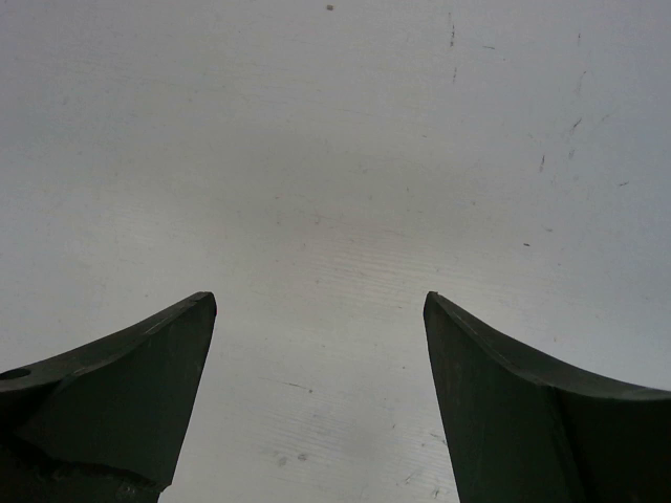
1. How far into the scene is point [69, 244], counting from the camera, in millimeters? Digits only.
344
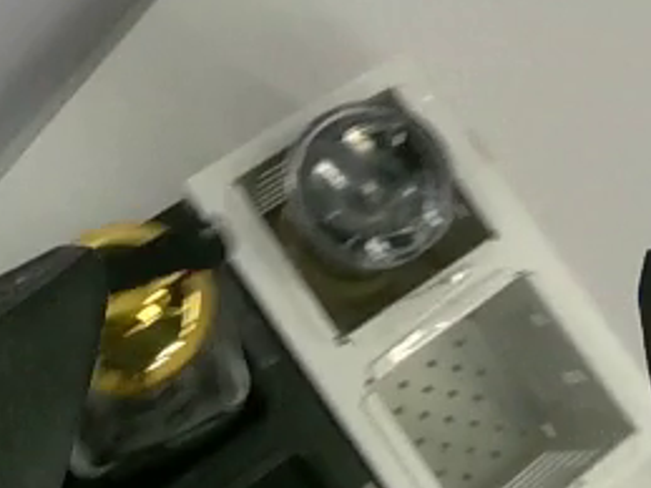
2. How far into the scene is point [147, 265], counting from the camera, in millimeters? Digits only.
373
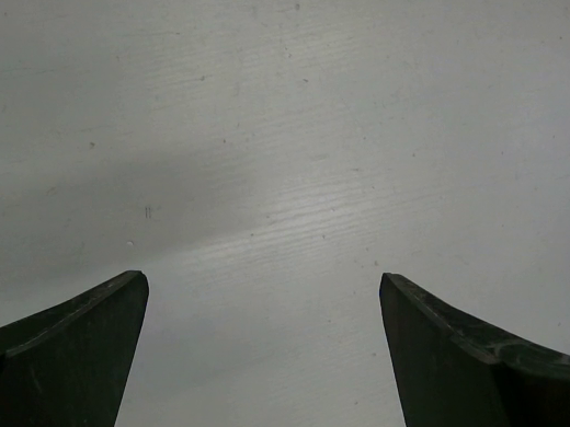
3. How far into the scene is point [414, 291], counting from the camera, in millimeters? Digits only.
121
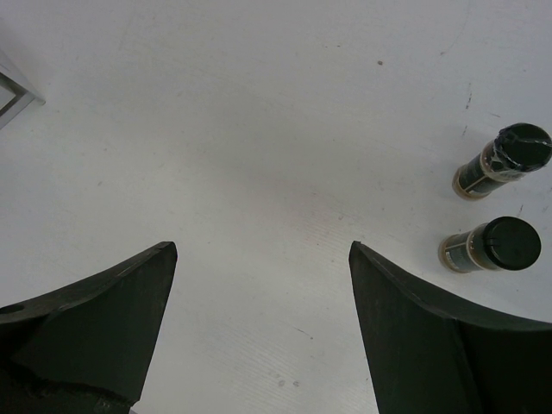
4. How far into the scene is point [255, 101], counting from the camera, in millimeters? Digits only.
417
